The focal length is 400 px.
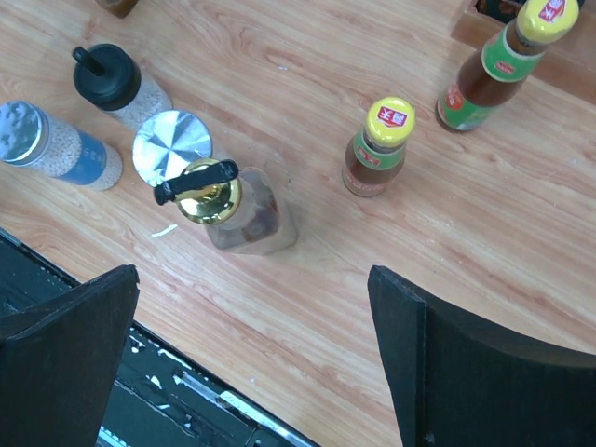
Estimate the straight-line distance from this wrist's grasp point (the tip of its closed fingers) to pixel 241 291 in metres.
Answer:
0.322

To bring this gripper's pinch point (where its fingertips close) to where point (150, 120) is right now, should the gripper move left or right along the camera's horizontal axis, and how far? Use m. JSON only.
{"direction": "left", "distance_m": 0.105}

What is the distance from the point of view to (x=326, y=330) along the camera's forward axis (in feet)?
1.480

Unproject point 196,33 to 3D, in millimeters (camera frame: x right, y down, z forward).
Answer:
(-127, -240, 492)

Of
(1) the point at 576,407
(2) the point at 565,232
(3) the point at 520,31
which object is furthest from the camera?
(2) the point at 565,232

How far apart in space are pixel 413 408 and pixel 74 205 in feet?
1.626

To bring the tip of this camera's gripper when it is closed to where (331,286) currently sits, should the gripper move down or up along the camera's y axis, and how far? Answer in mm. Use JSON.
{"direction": "down", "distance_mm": 52}

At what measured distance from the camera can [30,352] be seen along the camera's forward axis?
79 mm

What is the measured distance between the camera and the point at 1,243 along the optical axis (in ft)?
1.596

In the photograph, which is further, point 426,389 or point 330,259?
point 330,259

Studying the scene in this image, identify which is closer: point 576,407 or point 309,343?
point 576,407

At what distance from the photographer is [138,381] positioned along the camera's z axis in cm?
46.0

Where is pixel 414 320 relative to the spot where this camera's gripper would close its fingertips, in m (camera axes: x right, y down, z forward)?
(0.047, 0.006, -0.044)

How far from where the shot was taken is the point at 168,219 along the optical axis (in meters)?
0.474

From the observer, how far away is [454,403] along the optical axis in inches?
3.31

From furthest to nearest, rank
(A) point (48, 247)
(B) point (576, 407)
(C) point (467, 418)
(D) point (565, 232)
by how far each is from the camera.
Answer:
(A) point (48, 247), (D) point (565, 232), (C) point (467, 418), (B) point (576, 407)

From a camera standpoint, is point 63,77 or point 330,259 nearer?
point 330,259

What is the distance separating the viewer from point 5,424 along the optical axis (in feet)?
0.234

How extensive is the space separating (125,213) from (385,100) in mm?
347

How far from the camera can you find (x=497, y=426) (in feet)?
0.226

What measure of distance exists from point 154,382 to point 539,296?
1.436 ft

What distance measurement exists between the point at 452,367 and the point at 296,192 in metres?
0.389

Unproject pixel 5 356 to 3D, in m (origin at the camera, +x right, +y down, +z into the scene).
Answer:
(-0.055, 0.025, 0.071)

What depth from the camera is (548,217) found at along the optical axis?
0.446 meters

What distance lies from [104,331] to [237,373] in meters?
0.365

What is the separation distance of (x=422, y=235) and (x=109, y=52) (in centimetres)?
37.6

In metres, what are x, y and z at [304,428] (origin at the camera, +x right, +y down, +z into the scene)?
(0.006, 0.227, 0.443)
